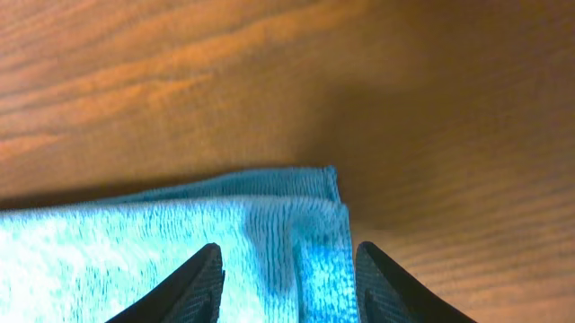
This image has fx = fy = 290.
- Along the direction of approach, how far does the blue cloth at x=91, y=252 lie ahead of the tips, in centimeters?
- about 3.9 cm
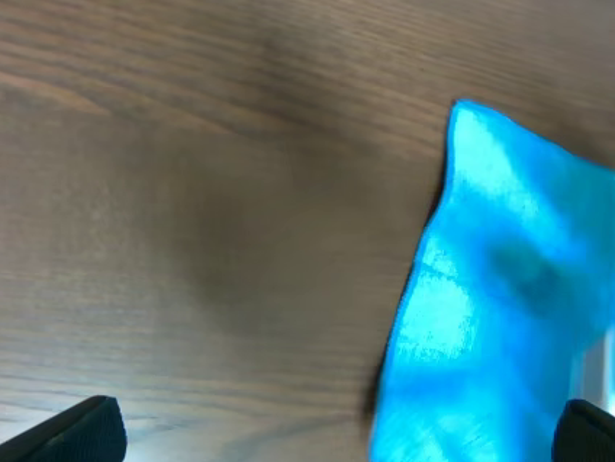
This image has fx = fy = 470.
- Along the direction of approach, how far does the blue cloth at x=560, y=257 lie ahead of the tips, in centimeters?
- about 27.3 cm
